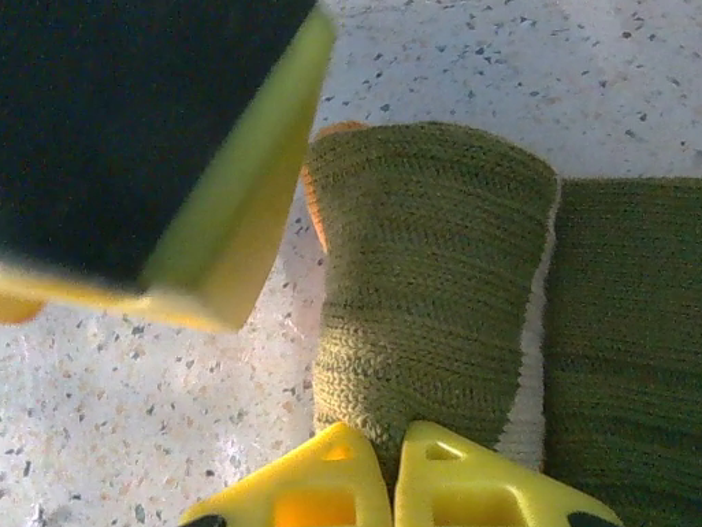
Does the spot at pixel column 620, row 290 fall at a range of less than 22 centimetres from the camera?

Yes.

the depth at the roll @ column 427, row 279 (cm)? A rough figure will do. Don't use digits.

Nine centimetres.

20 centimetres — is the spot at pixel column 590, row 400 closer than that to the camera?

Yes.

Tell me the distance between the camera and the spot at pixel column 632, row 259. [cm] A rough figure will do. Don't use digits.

Twelve centimetres.

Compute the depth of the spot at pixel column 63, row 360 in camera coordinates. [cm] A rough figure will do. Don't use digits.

Sixteen centimetres.

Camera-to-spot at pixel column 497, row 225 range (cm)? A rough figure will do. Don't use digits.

Nine centimetres.

